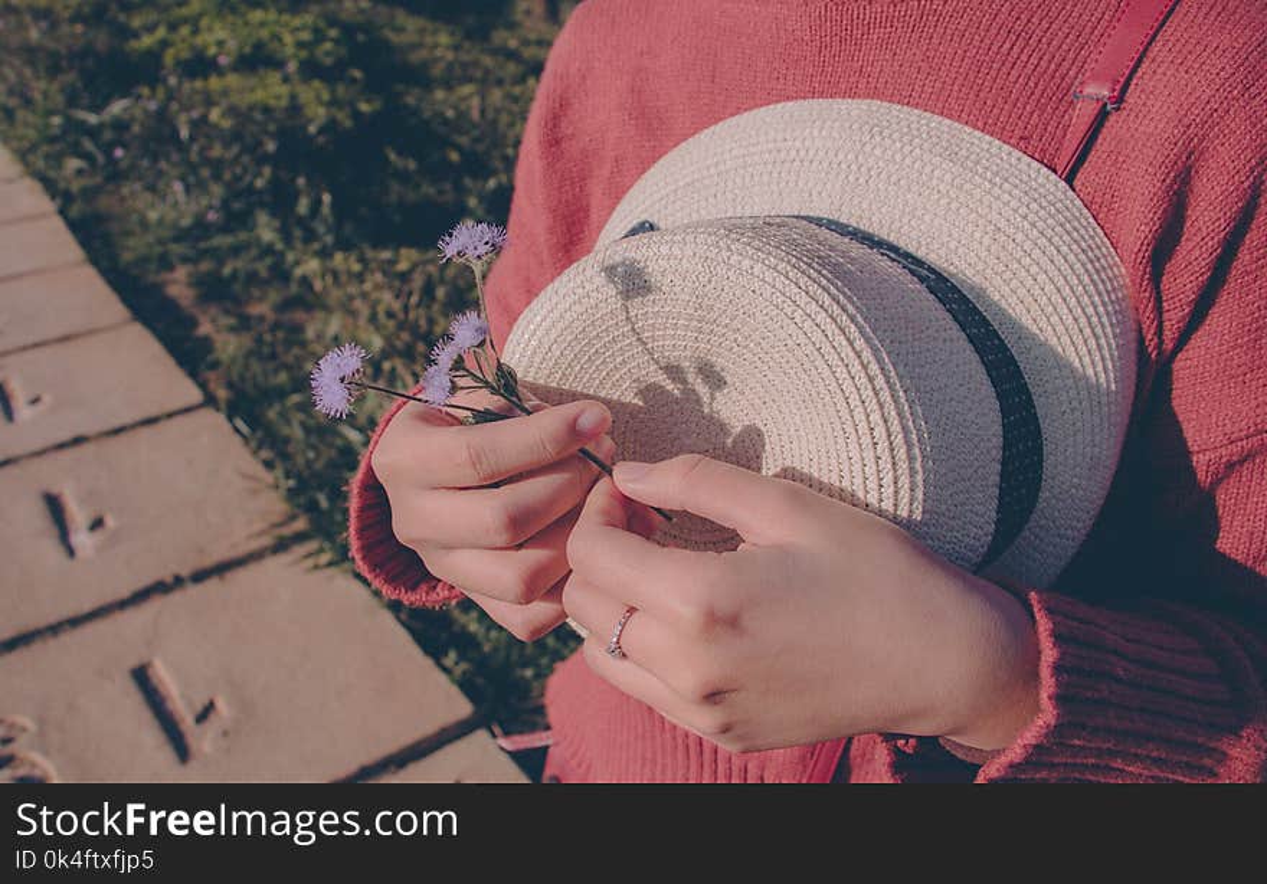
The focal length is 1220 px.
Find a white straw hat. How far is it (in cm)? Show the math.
Position in the image: (858, 328)
Endpoints: (582, 259), (1130, 398)
Size in the image = sqrt((1130 - 582)^2 + (398 - 259)^2) = 565 px
Physical size ≈ 22.1 cm
Distance from the camera = focal length * physical size / size in the image = 1220 * 22.1 / 565 = 47.7 cm
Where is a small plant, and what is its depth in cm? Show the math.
Position in the image: (445, 357)
Endpoints: (313, 392), (491, 337)
Size in the image = sqrt((491 - 313)^2 + (392 - 337)^2) = 186 px
Physical size ≈ 7.0 cm
Distance from the camera = focal length * physical size / size in the image = 1220 * 7.0 / 186 = 45.9 cm
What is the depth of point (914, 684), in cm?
44.3
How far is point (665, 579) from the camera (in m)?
0.431
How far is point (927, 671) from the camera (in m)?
0.440
